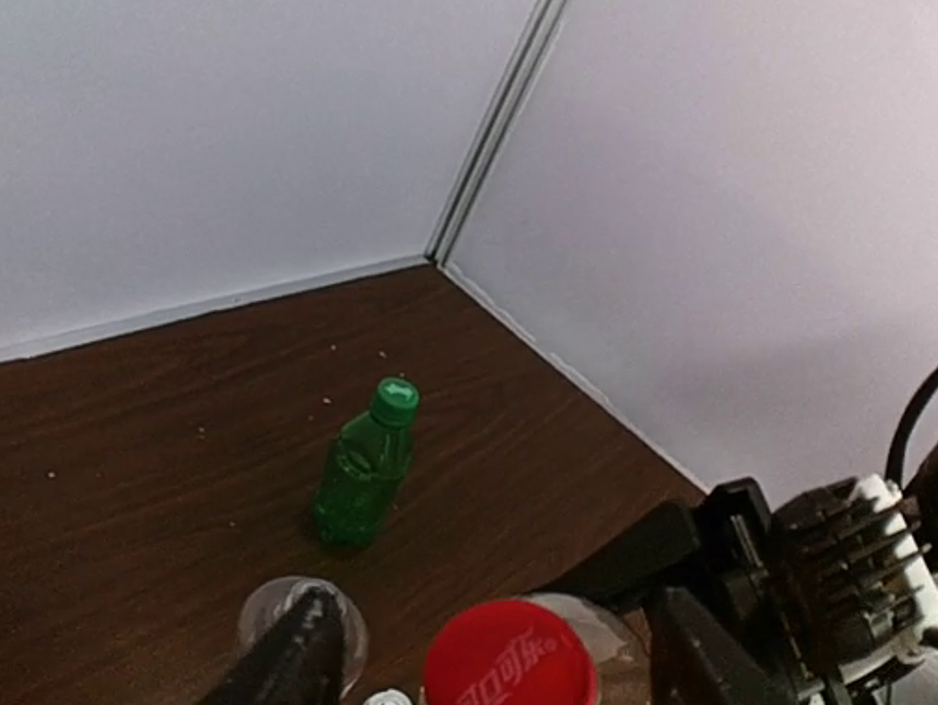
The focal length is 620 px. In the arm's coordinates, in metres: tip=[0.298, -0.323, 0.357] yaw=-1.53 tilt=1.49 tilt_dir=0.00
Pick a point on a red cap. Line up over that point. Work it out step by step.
Red cap: at (505, 663)
Going straight down, the gripper lands at: (484, 634)
Error right in the picture ≈ 0.004 m
Error up in the picture ≈ -0.005 m
Picture right, in the arm's axes = (cos(yaw), sin(yaw)) = (cos(-1.53), sin(-1.53)) = (0.041, -0.999)
Picture up, in the arm's axes = (-sin(yaw), cos(yaw)) = (0.999, 0.041)
Move = error right × picture right + error up × picture up = 0.004 × (0.041, -0.999) + (-0.005) × (0.999, 0.041) = (-0.005, -0.004) m
Goal = tip + move = (0.298, -0.323) + (-0.005, -0.004) = (0.293, -0.327) m
Length of the move = √((-0.005)² + (-0.004)²) = 0.006 m
Lined up to begin with (within 0.02 m)? 0.006 < 0.02, so yes
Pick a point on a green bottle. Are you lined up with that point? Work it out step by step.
Green bottle: at (369, 459)
Going straight down, the gripper lands at: (484, 634)
Error right in the picture ≈ 0.004 m
Error up in the picture ≈ 0.257 m
Picture right, in the arm's axes = (cos(yaw), sin(yaw)) = (cos(-1.53), sin(-1.53)) = (0.041, -0.999)
Picture up, in the arm's axes = (-sin(yaw), cos(yaw)) = (0.999, 0.041)
Move = error right × picture right + error up × picture up = 0.004 × (0.041, -0.999) + 0.257 × (0.999, 0.041) = (0.257, 0.007) m
Goal = tip + move = (0.298, -0.323) + (0.257, 0.007) = (0.555, -0.316) m
Length of the move = √(0.257² + 0.007²) = 0.257 m
Lined up (within 0.02 m)? 0.257 ≥ 0.02, so no
